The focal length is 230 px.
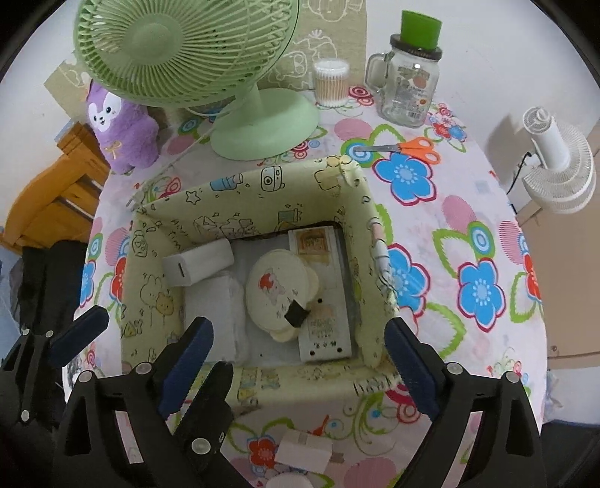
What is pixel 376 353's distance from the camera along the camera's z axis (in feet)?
0.43

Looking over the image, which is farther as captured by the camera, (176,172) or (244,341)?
(176,172)

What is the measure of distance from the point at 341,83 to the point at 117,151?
382 millimetres

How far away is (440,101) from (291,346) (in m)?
0.50

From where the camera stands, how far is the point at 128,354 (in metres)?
0.13

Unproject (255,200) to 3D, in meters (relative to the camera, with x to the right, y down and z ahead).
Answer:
(-0.034, -0.046, 0.180)

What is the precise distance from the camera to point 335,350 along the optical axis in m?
0.18

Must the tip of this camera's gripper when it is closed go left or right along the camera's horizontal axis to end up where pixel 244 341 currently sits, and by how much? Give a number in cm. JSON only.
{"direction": "left", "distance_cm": 5.0}

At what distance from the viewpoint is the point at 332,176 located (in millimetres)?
165

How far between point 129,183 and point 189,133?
143 millimetres

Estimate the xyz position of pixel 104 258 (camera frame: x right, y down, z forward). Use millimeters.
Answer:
(-317, 2, 279)

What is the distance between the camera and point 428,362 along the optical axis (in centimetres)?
7.2

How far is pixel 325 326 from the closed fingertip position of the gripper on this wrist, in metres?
0.07

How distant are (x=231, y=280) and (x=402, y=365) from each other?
0.16 metres

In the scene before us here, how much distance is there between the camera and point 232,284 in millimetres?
200

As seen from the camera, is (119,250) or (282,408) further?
(119,250)

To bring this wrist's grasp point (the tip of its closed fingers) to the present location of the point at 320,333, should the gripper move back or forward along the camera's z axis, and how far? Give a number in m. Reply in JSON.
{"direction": "forward", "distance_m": 0.056}

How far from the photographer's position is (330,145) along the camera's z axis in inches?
11.32

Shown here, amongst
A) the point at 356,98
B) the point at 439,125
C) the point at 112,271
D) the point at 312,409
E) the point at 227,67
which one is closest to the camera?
the point at 227,67

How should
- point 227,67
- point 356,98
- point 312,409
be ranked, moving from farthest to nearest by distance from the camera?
point 356,98
point 312,409
point 227,67

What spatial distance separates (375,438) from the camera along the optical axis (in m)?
0.17

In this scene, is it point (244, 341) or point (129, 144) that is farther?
point (129, 144)

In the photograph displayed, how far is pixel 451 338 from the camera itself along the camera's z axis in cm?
19.1

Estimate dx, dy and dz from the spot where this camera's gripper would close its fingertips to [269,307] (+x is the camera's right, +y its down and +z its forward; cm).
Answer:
(-2.6, 0.8, 6.9)

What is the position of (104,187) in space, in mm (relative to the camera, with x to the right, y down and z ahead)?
(-401, -144, 338)

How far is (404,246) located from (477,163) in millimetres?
215

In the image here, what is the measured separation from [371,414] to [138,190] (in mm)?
450
